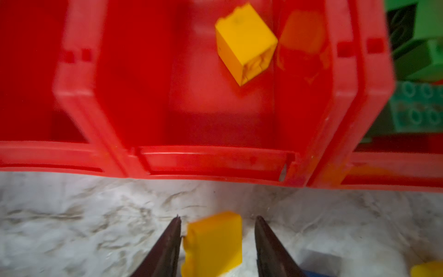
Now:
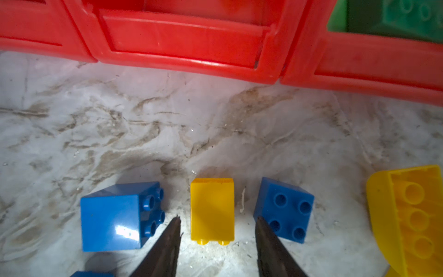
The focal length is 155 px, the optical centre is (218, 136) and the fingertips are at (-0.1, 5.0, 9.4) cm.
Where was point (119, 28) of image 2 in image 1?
[155, 159]
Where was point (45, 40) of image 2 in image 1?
[88, 166]
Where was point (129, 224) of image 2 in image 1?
out of view
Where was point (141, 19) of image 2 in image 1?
[174, 152]
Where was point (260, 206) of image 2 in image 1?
out of view
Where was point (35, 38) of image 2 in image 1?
[79, 165]
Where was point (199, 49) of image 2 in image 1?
[227, 167]
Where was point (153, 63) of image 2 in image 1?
[184, 177]
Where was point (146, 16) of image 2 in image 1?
[179, 150]
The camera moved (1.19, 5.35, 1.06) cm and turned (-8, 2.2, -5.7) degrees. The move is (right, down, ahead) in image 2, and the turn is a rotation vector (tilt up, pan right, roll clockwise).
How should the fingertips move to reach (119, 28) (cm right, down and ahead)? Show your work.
In image 1: (155, 159)
Lens distortion: small
Corrected for the turn = (155, 159) rotated by (8, -2.2, 5.7) degrees = (148, 131)
Disparity in y = 131 - 28 = 103 px
Pixels from centre = 131 - 136 = -5 px
Depth = (focal length * move down - pixels from centre * move ahead) / disparity = (155 * 5.35 - (-5) * 1.06) / 103 = (829.25 - (-5.3)) / 103 = 834.55 / 103 = 8.1 cm
Right of the camera ≈ -5.2 cm
Down from the camera ≈ -5.3 cm
Offset = (right, down, depth) - fingertips = (-5.2, -5.3, 8.1) - (-0.1, 5.0, 9.4) = (-5.1, -10.3, -1.3) cm
If I closed now, would that point be between the fingertips? no
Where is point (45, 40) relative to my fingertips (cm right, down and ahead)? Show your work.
In image 1: (88, 166)
Lens distortion: small, but non-square pixels can throw off triangulation
Estimated depth ≈ 10.0 cm
Right of the camera ≈ -11.1 cm
Down from the camera ≈ -5.8 cm
Offset = (right, down, depth) - fingertips = (-11.1, -5.8, 10.0) - (-0.1, 5.0, 9.4) = (-11.0, -10.8, 0.6) cm
If I closed now, would that point be between the fingertips? no
